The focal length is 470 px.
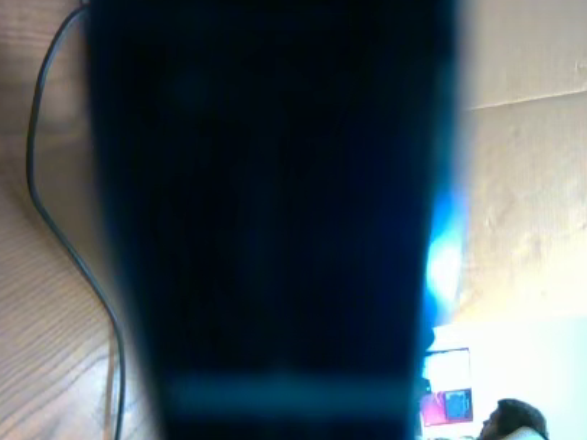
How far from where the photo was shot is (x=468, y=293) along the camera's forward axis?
892 mm

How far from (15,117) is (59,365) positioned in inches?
7.13

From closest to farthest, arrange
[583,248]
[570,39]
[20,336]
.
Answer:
[20,336]
[570,39]
[583,248]

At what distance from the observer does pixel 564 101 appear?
2.494 ft

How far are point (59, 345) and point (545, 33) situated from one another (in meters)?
0.81

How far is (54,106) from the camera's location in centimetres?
38.5

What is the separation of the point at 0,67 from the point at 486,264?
80.3cm

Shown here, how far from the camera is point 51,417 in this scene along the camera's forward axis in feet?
1.11

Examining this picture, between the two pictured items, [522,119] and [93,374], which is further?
[522,119]

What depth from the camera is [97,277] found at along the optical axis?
408 mm

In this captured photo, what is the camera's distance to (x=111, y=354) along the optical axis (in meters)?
0.41

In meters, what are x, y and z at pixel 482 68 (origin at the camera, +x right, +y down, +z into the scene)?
(0.324, -0.259, 0.775)

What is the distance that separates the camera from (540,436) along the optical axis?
134 millimetres

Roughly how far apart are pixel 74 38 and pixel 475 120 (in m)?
0.64

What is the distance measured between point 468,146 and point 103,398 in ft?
2.26

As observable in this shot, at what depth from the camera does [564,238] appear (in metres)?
0.82

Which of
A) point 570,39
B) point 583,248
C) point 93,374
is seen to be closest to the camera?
point 93,374

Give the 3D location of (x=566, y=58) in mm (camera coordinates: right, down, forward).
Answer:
(453, -269, 740)

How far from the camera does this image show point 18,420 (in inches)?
12.23

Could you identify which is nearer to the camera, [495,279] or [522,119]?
[522,119]

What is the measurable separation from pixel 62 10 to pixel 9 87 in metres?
0.11

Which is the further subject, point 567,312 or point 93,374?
point 567,312

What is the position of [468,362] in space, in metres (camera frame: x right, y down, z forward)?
(1.059, 0.865, 2.776)
